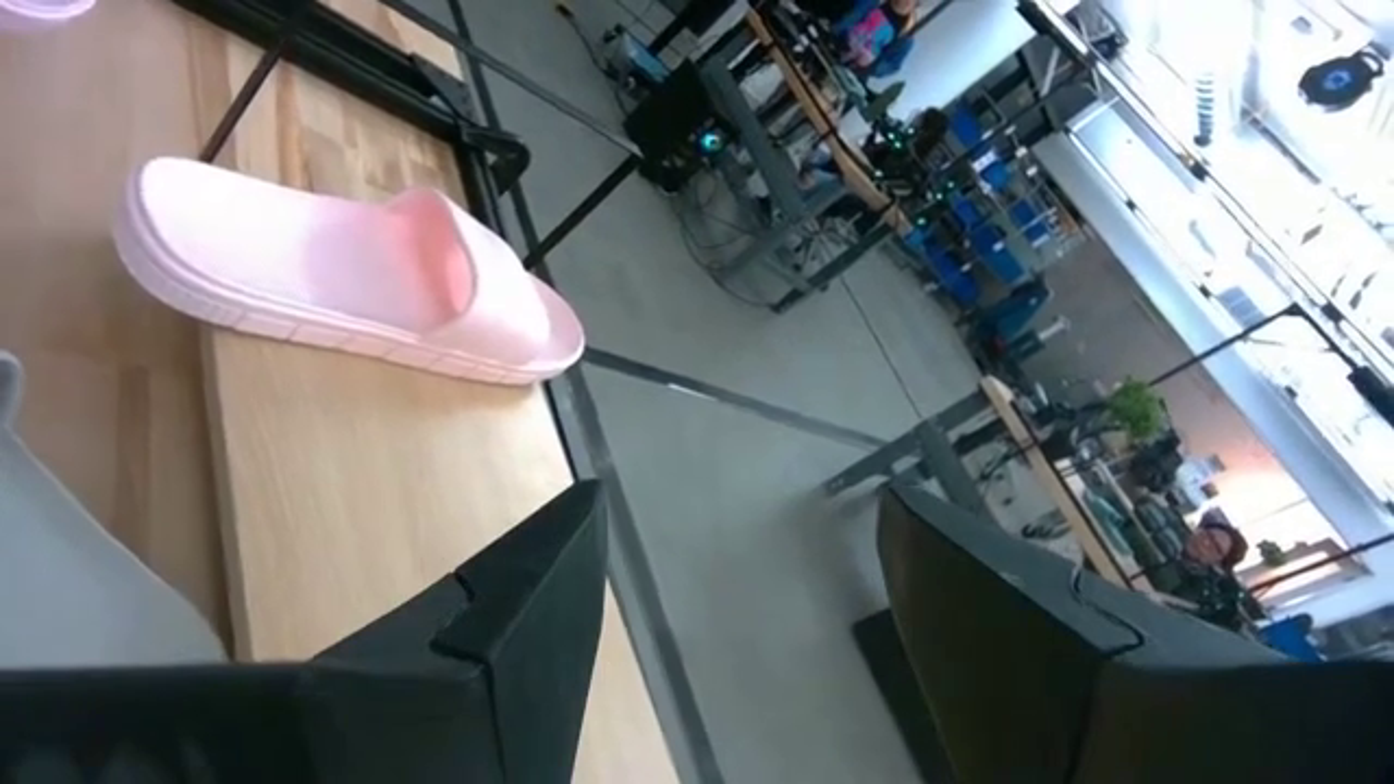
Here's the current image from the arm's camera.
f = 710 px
**Roughly where is the small green plant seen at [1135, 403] relative to the camera, in inches? Use x right, y down, z forward for the axes and give x, y, z.**
(60.8, 2.0, 96.8)

